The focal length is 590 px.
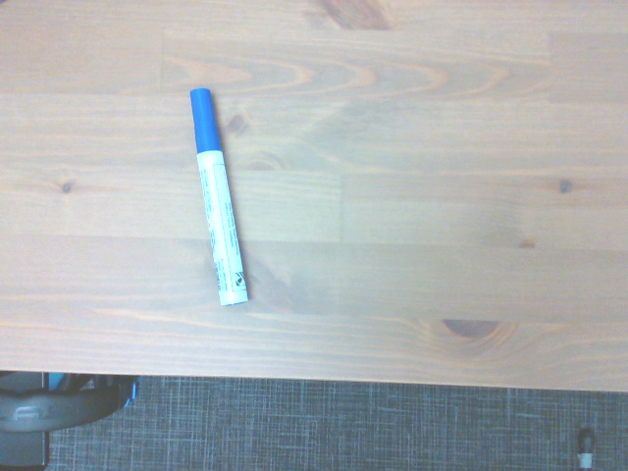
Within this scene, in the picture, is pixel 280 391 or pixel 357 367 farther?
pixel 280 391

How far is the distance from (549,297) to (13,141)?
35.5 centimetres

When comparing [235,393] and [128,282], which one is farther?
[235,393]

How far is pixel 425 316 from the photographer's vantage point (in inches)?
14.75

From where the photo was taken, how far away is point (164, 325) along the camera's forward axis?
378mm

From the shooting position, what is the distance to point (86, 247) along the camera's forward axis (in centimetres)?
38.2

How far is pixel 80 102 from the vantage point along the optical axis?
0.39 m

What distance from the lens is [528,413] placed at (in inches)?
44.19

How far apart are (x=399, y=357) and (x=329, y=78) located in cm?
18.3

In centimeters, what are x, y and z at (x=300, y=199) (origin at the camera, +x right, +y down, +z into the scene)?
(-0.9, -2.0, 38.1)

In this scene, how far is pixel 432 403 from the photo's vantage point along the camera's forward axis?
1.12 meters

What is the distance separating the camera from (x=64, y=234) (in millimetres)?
383

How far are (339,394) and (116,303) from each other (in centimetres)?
80.4

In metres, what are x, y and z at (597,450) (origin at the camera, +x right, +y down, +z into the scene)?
(0.523, 0.410, 1.113)

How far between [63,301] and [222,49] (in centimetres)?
19.0

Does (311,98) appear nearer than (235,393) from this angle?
Yes

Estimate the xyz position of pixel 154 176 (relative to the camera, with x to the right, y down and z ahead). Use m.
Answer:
(-0.103, -0.035, 0.384)

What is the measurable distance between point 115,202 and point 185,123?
2.69 inches

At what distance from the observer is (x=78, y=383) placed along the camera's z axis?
489 mm

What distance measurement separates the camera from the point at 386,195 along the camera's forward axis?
1.246 ft

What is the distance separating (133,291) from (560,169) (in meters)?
0.28
